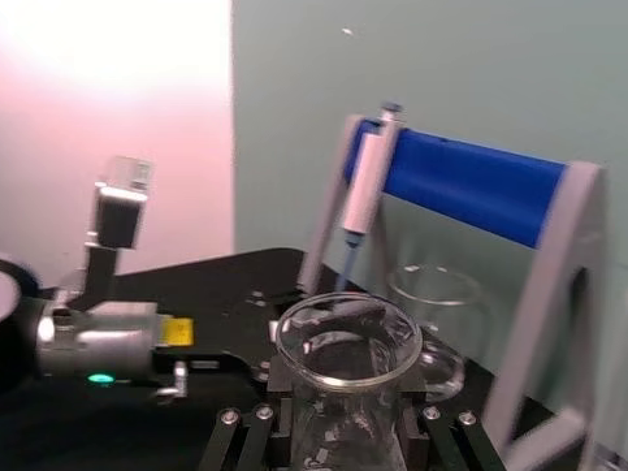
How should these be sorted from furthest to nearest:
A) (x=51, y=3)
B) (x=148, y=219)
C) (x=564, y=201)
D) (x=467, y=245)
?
(x=148, y=219) > (x=51, y=3) > (x=467, y=245) > (x=564, y=201)

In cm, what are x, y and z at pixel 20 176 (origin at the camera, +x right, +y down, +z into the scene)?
(-52.6, -10.6, 91.2)

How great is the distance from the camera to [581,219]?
0.37m

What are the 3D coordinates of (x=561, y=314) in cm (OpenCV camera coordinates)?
(24.5, 7.8, 50.6)

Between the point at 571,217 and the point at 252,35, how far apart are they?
72.7 cm

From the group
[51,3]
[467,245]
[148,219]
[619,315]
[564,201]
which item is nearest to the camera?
[564,201]

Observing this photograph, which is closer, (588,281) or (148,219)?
(588,281)

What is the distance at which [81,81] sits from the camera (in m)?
0.90

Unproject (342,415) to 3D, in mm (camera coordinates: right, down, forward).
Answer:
(8, 50, 144)

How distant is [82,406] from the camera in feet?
1.66

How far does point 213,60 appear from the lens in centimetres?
99.3

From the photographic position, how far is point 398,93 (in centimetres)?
64.5

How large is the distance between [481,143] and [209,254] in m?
0.74

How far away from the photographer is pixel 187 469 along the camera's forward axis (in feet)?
1.44

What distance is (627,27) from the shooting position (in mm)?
407

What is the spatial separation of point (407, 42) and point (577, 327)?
378mm

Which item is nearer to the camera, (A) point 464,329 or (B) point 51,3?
(A) point 464,329

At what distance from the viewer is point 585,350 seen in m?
0.46

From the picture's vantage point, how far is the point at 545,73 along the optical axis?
1.555 ft

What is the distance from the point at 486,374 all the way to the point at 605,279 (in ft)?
0.61

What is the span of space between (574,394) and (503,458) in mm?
103

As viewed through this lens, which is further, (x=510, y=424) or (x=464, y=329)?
(x=464, y=329)

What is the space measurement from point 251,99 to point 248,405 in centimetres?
63.3
